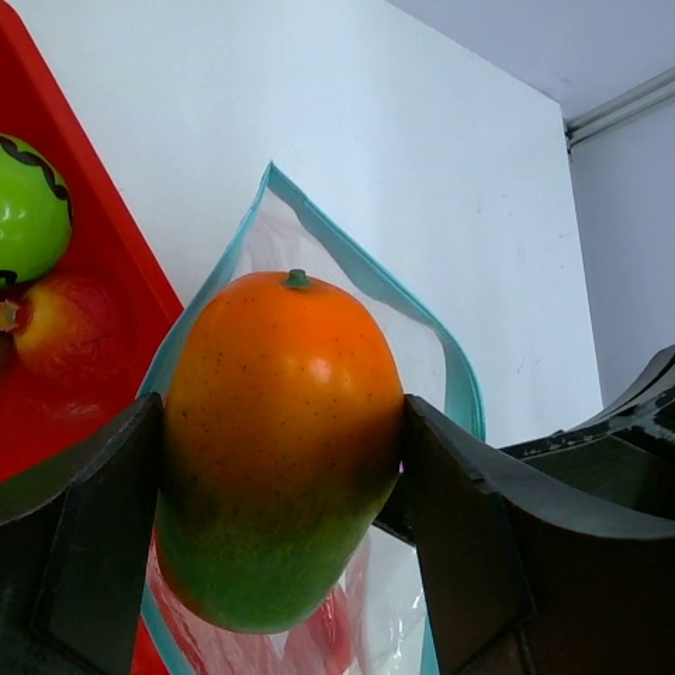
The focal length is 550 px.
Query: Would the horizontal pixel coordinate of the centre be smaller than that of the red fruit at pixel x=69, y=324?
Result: no
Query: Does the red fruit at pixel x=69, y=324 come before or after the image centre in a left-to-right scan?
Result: before
